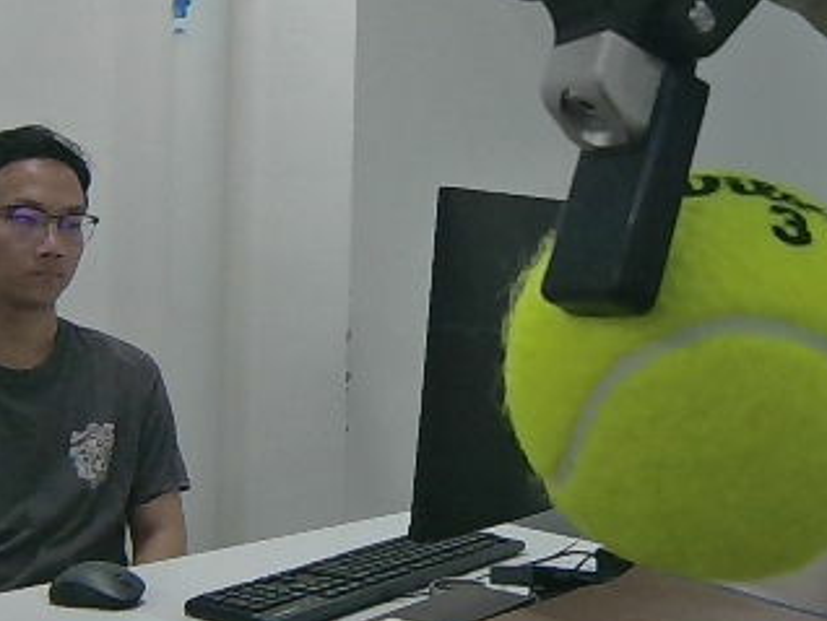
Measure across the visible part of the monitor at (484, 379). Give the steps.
Actual size ~ 30.9 cm
Edges: (481, 525), (489, 192)
Size in pixels = sqrt((489 - 481)**2 + (525 - 192)**2) = 333 px
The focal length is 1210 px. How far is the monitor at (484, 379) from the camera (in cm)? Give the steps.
Distance from the camera = focal length * actual size / size in pixels = 1210 * 30.9 / 333 = 112.3 cm
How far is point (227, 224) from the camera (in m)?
2.57
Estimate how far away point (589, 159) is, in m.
0.18
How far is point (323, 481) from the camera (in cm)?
240.8
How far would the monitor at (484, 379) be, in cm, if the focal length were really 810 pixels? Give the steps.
Distance from the camera = focal length * actual size / size in pixels = 810 * 30.9 / 333 = 75.2 cm
